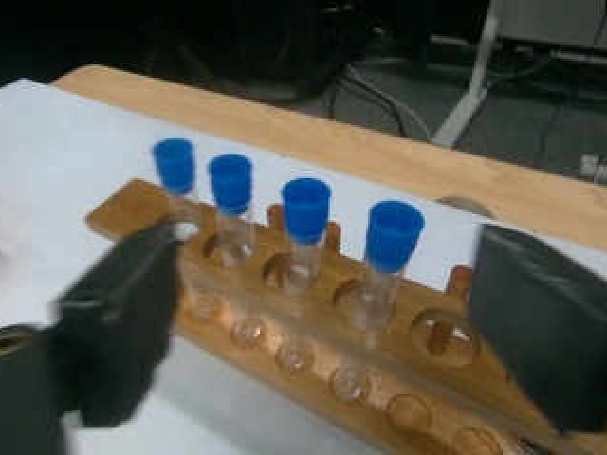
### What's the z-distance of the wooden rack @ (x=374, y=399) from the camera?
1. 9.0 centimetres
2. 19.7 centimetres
2

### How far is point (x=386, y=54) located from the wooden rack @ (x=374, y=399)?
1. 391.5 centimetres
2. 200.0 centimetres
2

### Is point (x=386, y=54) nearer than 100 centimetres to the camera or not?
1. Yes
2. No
2

